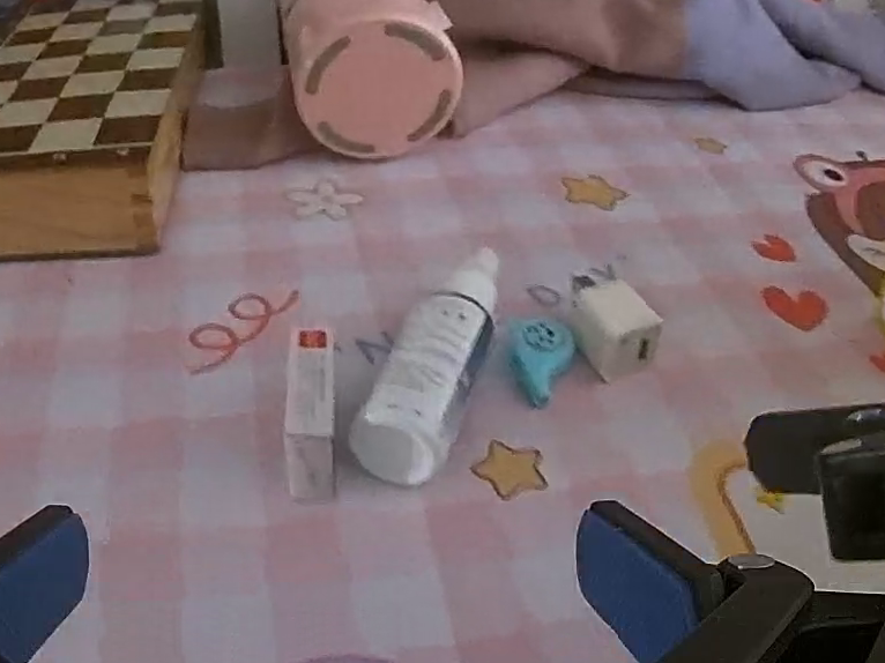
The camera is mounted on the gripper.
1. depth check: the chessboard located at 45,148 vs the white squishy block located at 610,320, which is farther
the chessboard
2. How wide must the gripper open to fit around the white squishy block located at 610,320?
approximately 3.2 cm
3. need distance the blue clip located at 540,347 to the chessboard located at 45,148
approximately 24.2 cm
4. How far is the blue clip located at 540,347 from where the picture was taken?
approximately 33.2 cm
